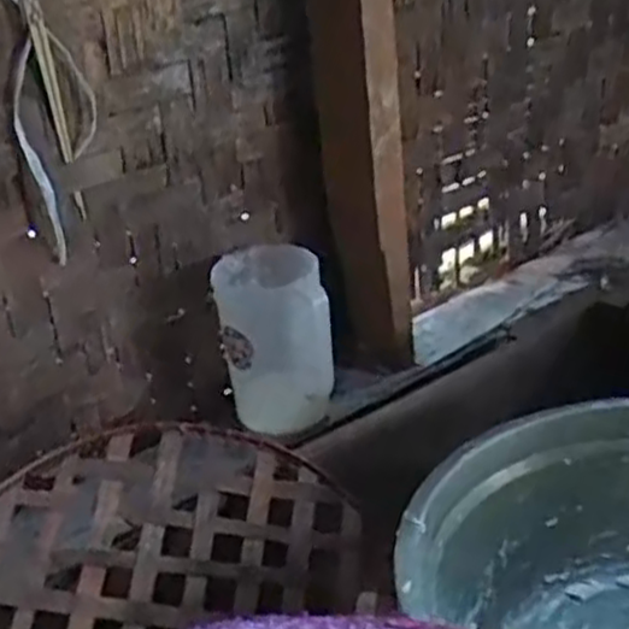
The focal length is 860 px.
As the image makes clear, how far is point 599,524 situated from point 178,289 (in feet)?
1.54

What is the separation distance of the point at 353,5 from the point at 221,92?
0.15 m

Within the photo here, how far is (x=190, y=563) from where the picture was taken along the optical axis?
680 millimetres

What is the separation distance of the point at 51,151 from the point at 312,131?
0.29 metres

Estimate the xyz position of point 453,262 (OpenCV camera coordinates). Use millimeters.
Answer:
(187, -71, 1159)

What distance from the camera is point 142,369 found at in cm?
90.6

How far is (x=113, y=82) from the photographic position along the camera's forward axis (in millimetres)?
748

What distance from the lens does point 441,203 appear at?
112.6 centimetres

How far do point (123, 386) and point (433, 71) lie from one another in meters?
0.51

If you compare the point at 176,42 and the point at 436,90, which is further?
the point at 436,90

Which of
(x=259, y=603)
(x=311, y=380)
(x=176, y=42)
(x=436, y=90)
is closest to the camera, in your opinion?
(x=259, y=603)

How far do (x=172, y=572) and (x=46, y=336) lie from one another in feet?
0.86

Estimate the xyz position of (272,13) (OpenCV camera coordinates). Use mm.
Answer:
(-41, -297, 831)

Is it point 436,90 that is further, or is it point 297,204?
point 436,90

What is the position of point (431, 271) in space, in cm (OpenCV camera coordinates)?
(15.7, -5.8, 115.1)

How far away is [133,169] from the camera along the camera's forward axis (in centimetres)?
79.7

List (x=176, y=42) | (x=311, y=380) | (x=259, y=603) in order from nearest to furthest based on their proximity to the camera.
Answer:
(x=259, y=603) < (x=176, y=42) < (x=311, y=380)

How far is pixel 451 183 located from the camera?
1121 millimetres

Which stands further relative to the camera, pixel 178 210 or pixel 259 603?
pixel 178 210

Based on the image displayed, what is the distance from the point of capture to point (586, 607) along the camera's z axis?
2.631 ft

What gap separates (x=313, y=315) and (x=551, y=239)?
0.59 metres

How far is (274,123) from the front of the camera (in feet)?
2.88

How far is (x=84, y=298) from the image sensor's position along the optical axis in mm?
814
